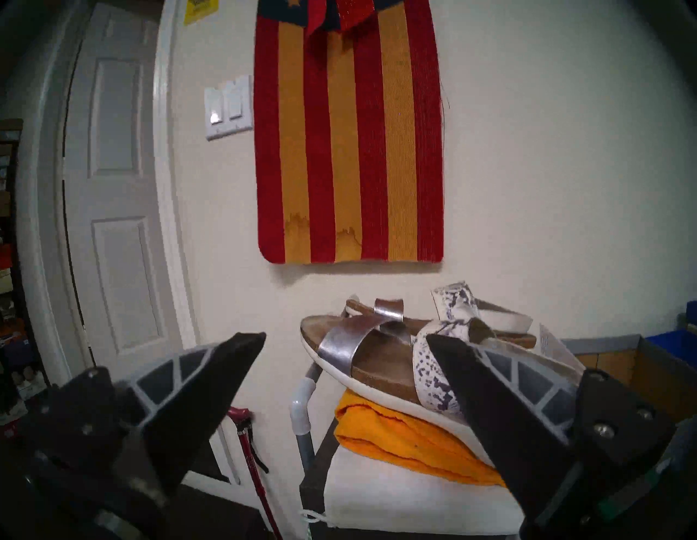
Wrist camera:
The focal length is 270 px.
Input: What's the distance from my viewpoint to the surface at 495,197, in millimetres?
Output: 422 millimetres
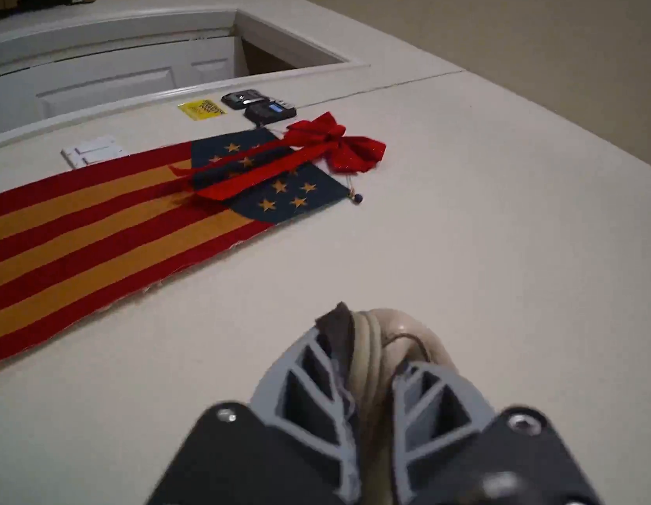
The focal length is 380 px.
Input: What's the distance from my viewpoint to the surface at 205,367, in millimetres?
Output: 517 millimetres
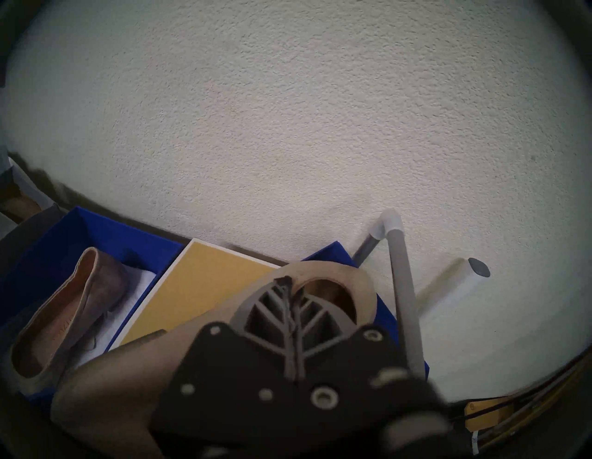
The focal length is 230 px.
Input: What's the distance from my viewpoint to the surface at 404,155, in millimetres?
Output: 194 millimetres
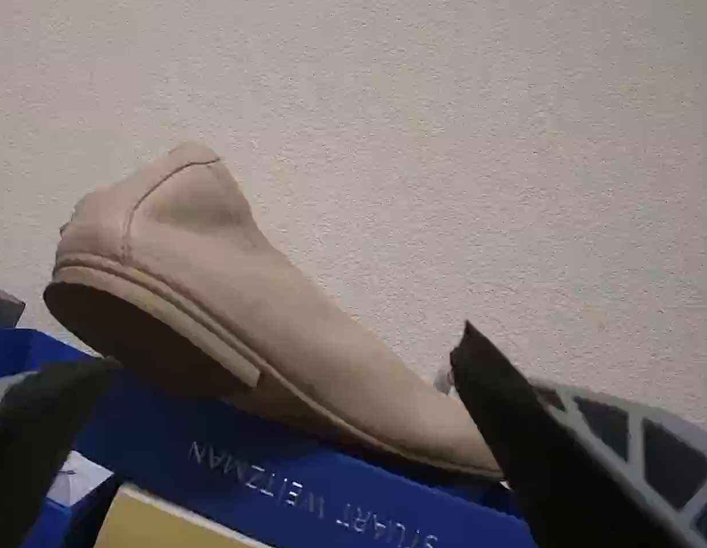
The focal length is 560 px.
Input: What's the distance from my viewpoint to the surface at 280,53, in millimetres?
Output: 536 millimetres
